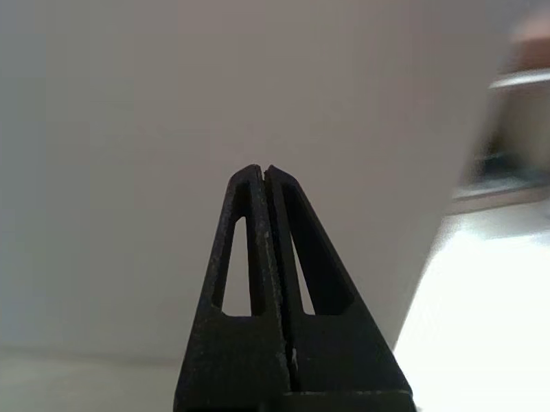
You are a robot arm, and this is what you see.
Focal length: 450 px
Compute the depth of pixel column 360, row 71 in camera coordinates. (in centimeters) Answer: 55.9
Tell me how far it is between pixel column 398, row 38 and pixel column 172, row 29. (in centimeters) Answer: 26.8
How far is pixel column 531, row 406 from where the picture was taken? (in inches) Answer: 38.7
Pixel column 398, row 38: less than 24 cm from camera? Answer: no
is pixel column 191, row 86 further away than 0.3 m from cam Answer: yes
